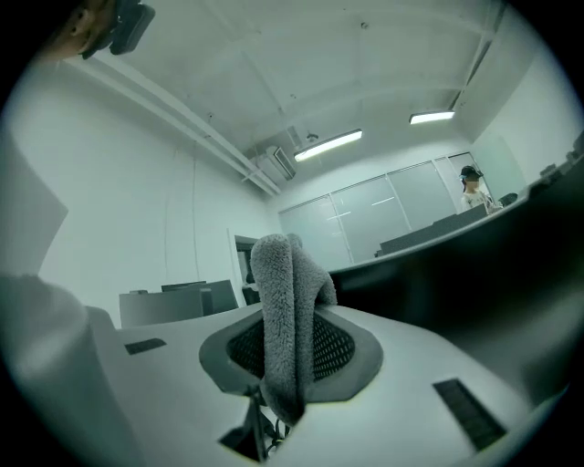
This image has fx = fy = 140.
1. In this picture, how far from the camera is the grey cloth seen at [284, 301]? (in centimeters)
7.6 centimeters from the camera.
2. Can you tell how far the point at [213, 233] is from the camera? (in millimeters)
That's 1557 millimeters.
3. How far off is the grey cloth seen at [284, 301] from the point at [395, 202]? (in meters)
About 2.920 meters, straight-line.
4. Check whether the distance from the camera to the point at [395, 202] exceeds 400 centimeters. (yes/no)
No
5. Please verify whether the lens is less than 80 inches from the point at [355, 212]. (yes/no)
No
